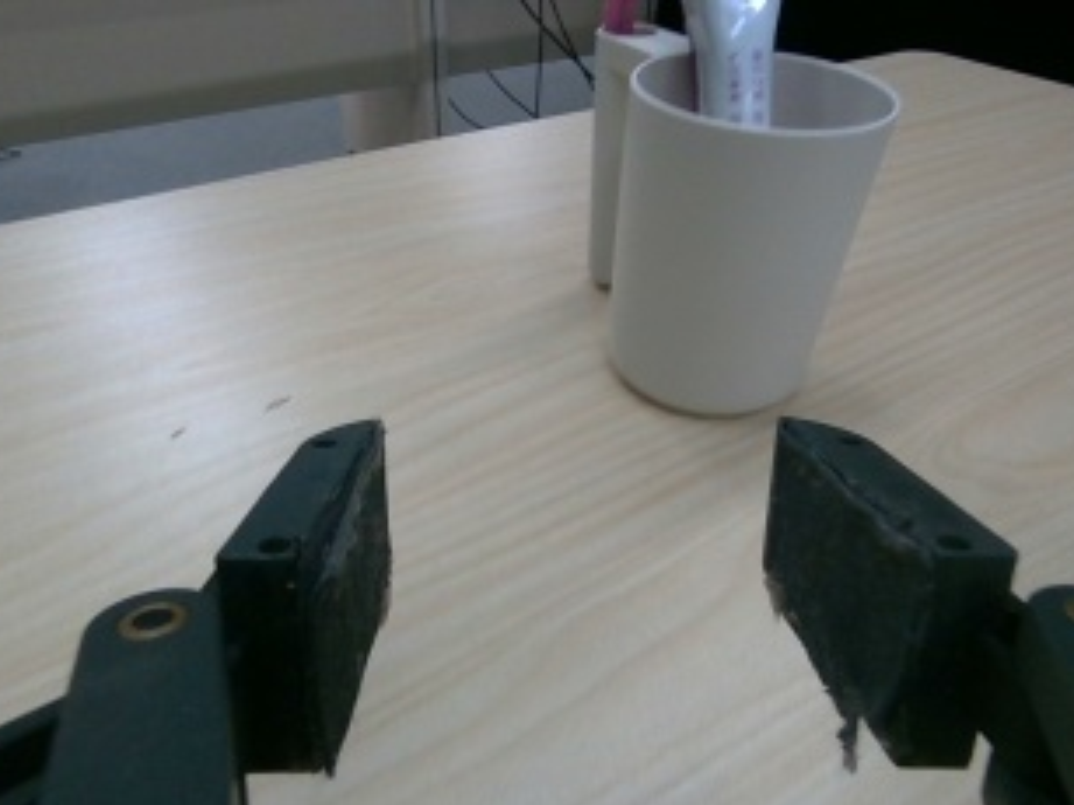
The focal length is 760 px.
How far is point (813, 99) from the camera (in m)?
0.240
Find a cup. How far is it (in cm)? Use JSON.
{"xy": [743, 225], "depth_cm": 20.5}
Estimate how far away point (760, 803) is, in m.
0.153
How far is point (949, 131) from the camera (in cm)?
48.3
